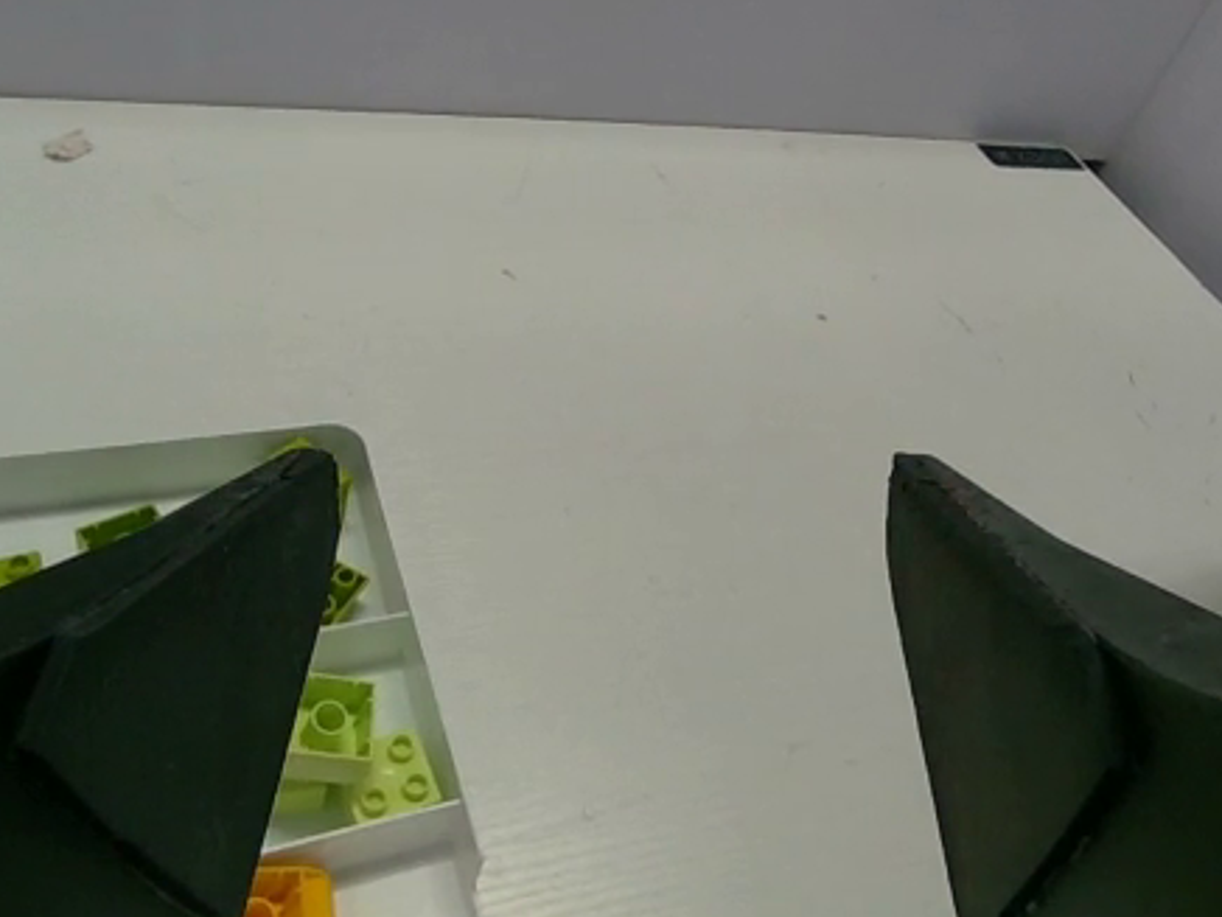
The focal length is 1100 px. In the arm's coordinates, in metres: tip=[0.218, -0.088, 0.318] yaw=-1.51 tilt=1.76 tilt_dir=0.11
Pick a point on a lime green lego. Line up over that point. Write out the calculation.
Lime green lego: pixel (402, 783)
Going straight down, the gripper lands: below the image
Error right in the image: about -0.006 m
Error up in the image: about 0.106 m
Image right, in the arm's axes = (cos(yaw), sin(yaw)) = (cos(-1.51), sin(-1.51)) = (0.061, -0.998)
Image up, in the arm's axes = (-sin(yaw), cos(yaw)) = (0.998, 0.061)
Move = error right * image right + error up * image up = -0.006 * (0.061, -0.998) + 0.106 * (0.998, 0.061) = (0.105, 0.012) m
Target = tip + move = (0.218, -0.088) + (0.105, 0.012) = (0.323, -0.076) m
Distance to move = sqrt(0.105^2 + 0.012^2) = 0.106 m
Lined up to begin with (within 0.02 m)? 0.106 >= 0.02, so no
